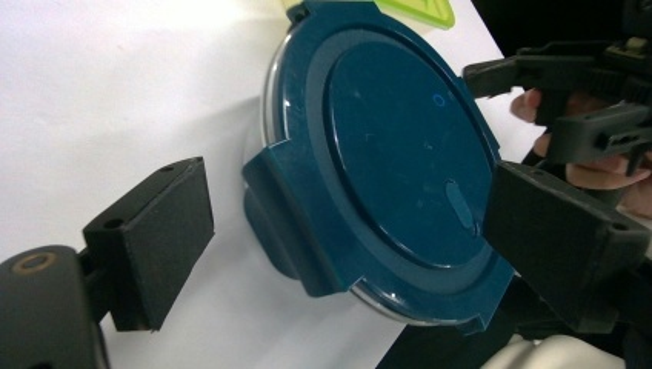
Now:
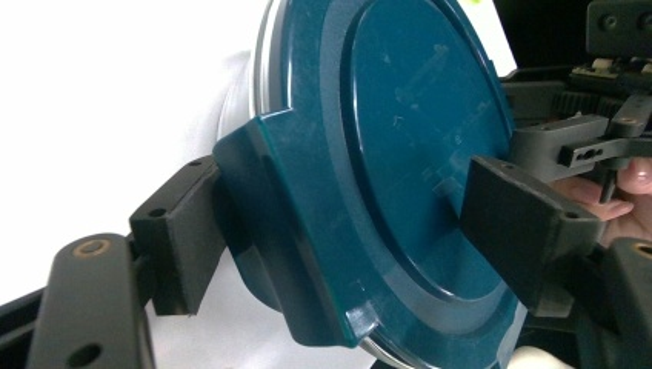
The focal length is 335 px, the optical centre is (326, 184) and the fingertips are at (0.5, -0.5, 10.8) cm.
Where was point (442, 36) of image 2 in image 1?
[407, 69]
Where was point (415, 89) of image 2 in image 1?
[384, 113]
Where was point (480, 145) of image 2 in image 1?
[452, 148]
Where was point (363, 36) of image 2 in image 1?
[337, 81]
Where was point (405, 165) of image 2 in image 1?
[383, 169]
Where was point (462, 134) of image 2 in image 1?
[432, 141]
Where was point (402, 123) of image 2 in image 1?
[373, 138]
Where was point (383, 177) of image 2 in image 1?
[366, 180]
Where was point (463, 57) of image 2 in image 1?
[429, 82]
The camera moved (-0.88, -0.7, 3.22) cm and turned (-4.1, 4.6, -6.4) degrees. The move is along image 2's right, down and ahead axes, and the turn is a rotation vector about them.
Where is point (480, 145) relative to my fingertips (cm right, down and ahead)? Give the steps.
Same point in image 1: (452, 148)
Lens distortion: small
Corrected for the turn = (452, 148) rotated by (4.1, -4.6, 6.4) degrees = (428, 137)
Disparity in x = 428 − 480 = -52 px
Pixels from centre = 428 − 326 = 102 px
Depth = (focal length × move right − pixels from centre × move ahead) / disparity = (335 × (-0.88) − 102 × 3.22) / (-52) = (-294.8 − 328.44) / (-52) = -623.24 / (-52) = 12.0 cm
Right of the camera = (x − centre x) × depth / focal length = (480 − 326) × 12.0 / 335 = 5.5 cm
Down from the camera = (y − centre y) × depth / focal length = (145 − 184) × 12.0 / 335 = -1.4 cm
Offset = (right, down, depth) − fingertips = (5.5, -1.4, 12.0) − (0.5, -0.5, 10.8) = (5.0, -0.9, 1.2) cm
Between the fingers? no
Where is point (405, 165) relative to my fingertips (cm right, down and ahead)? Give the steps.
Same point in image 1: (383, 169)
Lens distortion: small
Corrected for the turn = (383, 169) rotated by (4.1, -4.6, 6.4) degrees = (359, 150)
Disparity in x = 359 − 405 = -46 px
Pixels from centre = 359 − 326 = 33 px
Depth = (focal length × move right − pixels from centre × move ahead) / disparity = (335 × (-0.88) − 33 × 3.22) / (-46) = (-294.8 − 106.26) / (-46) = -401.06 / (-46) = 8.7 cm
Right of the camera = (x − centre x) × depth / focal length = (405 − 326) × 8.7 / 335 = 2.1 cm
Down from the camera = (y − centre y) × depth / focal length = (165 − 184) × 8.7 / 335 = -0.5 cm
Offset = (right, down, depth) − fingertips = (2.1, -0.5, 8.7) − (0.5, -0.5, 10.8) = (1.6, 0.0, -2.1) cm
Between the fingers? yes
